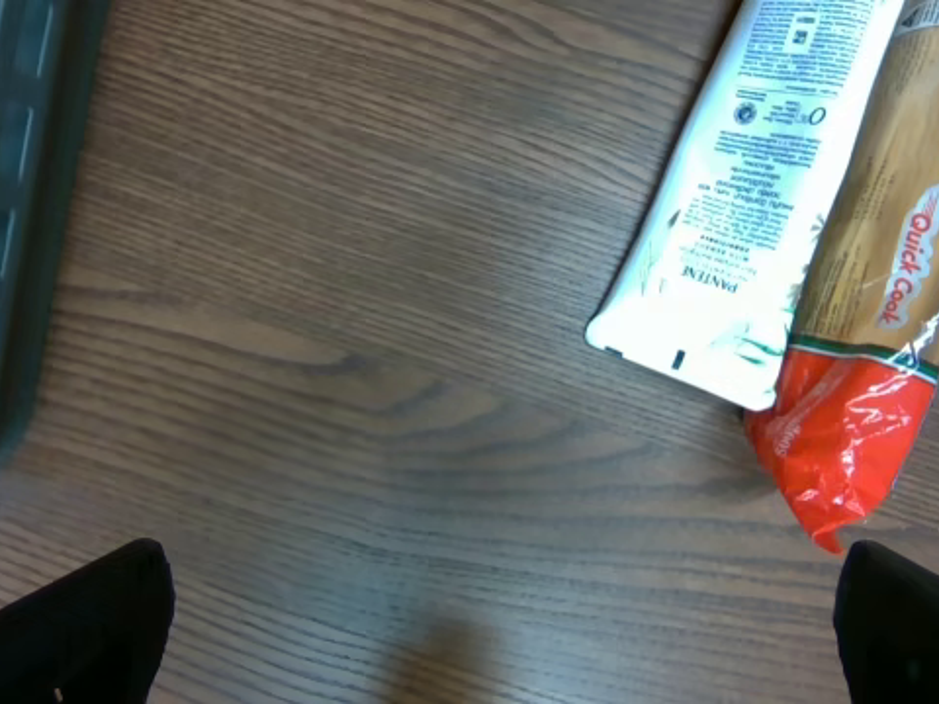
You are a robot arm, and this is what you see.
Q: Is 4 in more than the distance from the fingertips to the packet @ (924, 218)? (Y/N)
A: N.
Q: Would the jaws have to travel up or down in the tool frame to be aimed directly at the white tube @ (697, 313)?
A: Down.
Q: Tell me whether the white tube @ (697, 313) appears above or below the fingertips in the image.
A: Above.
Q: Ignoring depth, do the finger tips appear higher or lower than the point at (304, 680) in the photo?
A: Higher.
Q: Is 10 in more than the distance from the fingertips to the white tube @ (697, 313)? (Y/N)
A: Y.
